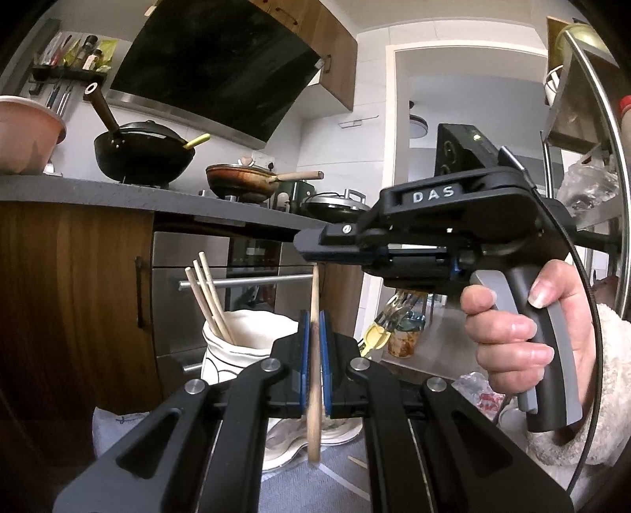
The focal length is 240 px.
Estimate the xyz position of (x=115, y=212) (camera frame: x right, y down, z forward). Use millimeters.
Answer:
(-370, -86, 338)

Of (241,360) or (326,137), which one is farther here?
(326,137)

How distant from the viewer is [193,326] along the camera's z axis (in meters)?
0.520

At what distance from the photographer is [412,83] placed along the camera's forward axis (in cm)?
200.0

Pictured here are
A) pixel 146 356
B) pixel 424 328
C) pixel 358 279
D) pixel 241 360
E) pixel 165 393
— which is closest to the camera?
pixel 241 360

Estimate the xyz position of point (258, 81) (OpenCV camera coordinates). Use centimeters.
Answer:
(-25.4, -83.7, 90.7)

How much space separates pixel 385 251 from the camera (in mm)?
156

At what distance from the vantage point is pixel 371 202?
1212 millimetres

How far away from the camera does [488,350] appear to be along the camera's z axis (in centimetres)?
10.3

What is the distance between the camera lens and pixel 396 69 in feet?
3.550

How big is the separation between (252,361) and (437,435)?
12.7cm

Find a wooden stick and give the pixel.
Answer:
(314,379)

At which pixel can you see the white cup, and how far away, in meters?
[252,339], 0.210 meters

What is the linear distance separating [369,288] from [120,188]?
1.139m

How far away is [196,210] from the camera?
18.33 inches

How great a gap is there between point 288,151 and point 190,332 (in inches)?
49.99

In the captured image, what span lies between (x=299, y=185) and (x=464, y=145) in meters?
1.221

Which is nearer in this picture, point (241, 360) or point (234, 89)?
point (241, 360)

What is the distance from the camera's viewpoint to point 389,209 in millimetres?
107
